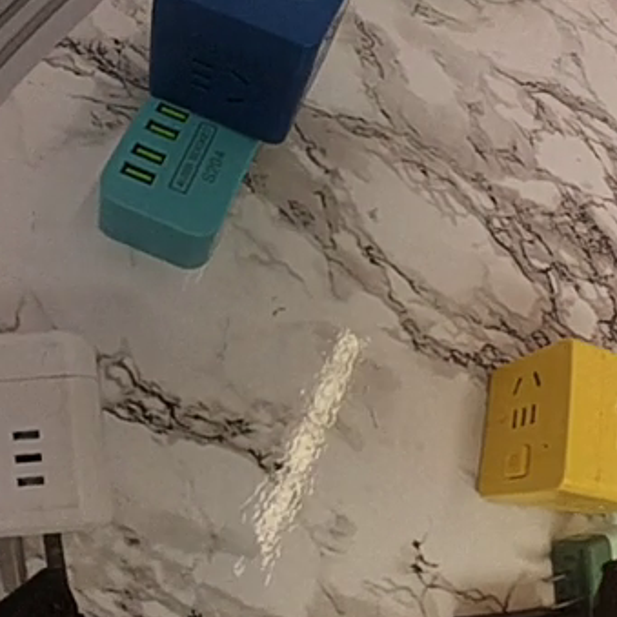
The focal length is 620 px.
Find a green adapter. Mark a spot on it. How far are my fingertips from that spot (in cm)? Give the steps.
Where the fingertips would meet: pixel (336, 608), depth ≈ 9.3 cm
Green adapter: pixel (170, 181), depth ≈ 21.9 cm
Forward = object depth − fingertip depth = 21.9 − 9.3 = 12.6 cm
Right of the fingertips ≈ -6.0 cm
Down from the fingertips ≈ -9.3 cm
Distance = √(forward² + right² + down²) = √(12.6² + (-6.0)² + (-9.3)²) = 16.8 cm
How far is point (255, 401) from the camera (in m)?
0.23
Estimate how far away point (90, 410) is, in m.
0.16
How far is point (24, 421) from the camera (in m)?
0.15
